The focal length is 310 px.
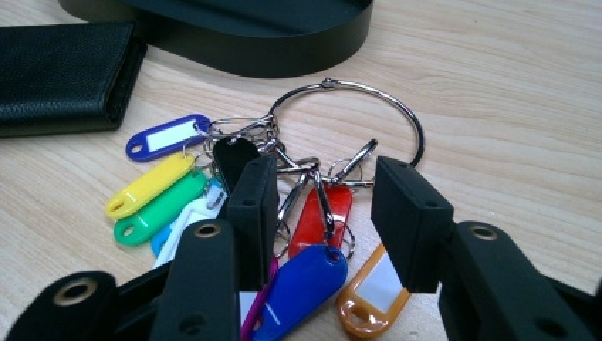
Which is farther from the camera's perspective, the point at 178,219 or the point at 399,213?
the point at 178,219

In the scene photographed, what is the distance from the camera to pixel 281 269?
0.122 meters

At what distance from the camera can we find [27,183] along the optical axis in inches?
6.08

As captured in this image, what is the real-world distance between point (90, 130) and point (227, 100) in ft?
0.259

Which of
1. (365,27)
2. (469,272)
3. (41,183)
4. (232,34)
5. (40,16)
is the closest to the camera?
(469,272)

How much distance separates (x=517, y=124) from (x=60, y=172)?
0.258m

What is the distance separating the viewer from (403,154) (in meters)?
0.169

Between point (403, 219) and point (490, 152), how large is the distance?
0.122 m

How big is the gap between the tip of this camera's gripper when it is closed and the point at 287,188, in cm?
4.4

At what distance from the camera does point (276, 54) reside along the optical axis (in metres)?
0.192

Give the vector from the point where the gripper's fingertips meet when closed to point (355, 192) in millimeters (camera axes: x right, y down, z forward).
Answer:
(19, 2, 41)

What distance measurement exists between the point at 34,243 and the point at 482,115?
245mm

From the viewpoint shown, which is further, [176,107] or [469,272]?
[176,107]

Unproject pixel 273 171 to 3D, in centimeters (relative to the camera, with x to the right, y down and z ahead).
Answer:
(-0.8, 0.0, 9.8)

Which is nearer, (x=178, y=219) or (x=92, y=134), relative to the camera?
(x=178, y=219)

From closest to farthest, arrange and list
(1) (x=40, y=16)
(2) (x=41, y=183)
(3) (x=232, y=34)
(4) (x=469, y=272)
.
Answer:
(4) (x=469, y=272)
(2) (x=41, y=183)
(3) (x=232, y=34)
(1) (x=40, y=16)

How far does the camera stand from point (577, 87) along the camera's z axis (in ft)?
0.675

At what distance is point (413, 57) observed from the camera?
22.3 centimetres

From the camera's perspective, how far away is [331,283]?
0.385ft

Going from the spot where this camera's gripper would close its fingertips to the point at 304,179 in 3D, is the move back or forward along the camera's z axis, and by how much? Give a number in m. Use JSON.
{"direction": "forward", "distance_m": 0.033}

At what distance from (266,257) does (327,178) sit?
7.3 centimetres

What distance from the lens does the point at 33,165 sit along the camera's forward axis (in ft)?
0.529

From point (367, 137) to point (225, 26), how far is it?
5.91 inches

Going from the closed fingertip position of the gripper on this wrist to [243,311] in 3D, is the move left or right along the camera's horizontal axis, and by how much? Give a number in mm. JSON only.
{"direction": "left", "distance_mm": 29}

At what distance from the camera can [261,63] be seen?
19.6cm

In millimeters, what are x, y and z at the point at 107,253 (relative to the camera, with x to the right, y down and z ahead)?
(-84, 36, 133)

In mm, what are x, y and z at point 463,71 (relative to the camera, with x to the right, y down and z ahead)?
(114, -70, 214)
